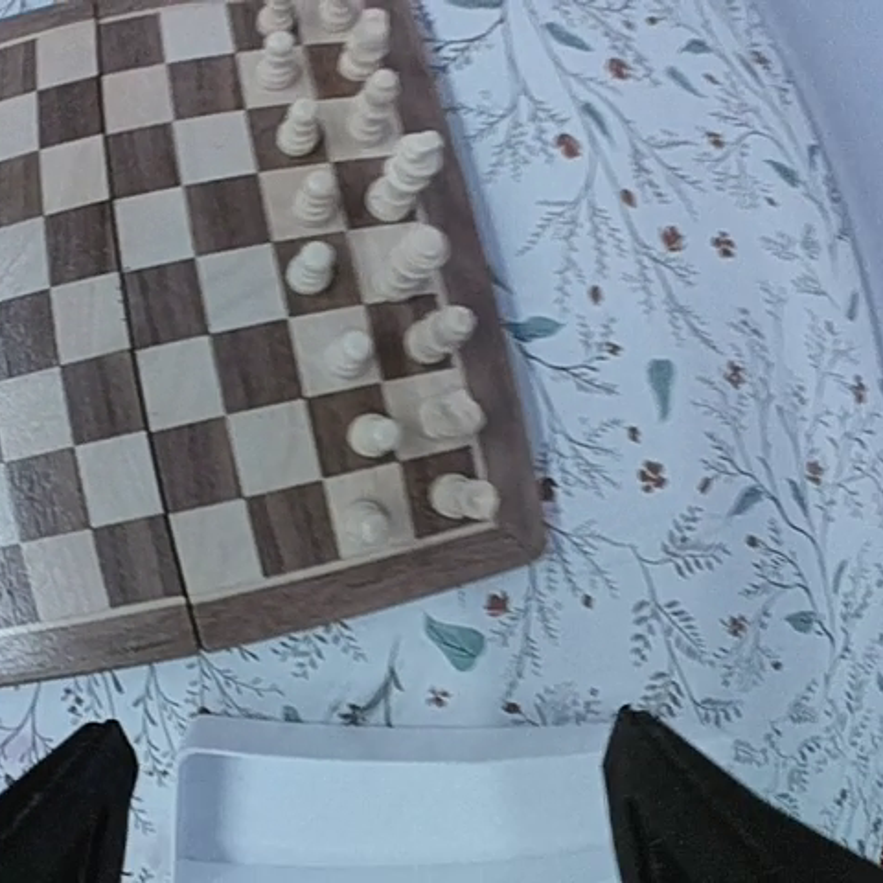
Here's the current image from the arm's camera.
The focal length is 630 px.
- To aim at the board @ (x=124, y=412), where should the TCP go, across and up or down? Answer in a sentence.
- Shift it 0.086 meters left and 0.003 meters up.
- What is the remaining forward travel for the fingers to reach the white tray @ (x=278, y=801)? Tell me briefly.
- Approx. 0.090 meters.
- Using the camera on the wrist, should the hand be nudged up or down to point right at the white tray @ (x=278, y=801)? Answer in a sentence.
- It's down.
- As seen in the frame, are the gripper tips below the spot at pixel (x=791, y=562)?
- Yep.
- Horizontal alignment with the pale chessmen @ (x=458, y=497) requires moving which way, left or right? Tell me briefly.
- Should be right.
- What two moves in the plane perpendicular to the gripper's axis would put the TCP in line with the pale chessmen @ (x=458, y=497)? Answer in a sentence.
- It's 0.033 meters right and 0.021 meters down.
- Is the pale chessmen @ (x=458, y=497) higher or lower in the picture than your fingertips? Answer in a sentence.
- The pale chessmen @ (x=458, y=497) is higher in the picture.
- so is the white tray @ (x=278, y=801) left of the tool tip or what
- yep
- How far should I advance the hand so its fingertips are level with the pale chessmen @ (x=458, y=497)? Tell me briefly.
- About 0.120 meters along the axis.
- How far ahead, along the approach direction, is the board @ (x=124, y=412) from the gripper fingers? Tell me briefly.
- Around 0.139 meters forward.
